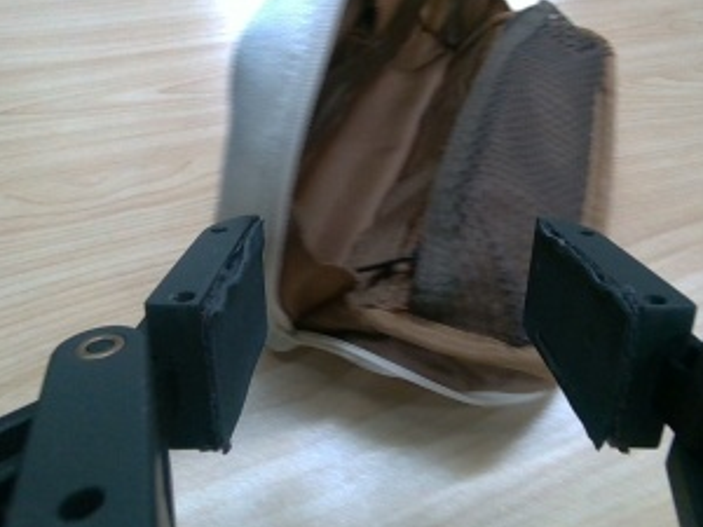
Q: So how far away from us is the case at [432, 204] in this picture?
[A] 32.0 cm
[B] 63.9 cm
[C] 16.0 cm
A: C
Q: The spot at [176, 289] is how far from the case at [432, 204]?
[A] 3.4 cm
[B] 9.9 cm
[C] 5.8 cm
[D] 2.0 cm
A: B
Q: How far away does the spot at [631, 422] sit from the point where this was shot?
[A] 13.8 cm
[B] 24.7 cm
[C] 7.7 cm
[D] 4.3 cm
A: C
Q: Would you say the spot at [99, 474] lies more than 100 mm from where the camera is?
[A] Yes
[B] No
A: B
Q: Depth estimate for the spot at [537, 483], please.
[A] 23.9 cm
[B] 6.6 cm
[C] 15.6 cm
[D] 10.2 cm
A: C
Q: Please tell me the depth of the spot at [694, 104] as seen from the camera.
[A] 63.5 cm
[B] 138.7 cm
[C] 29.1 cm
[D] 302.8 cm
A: C
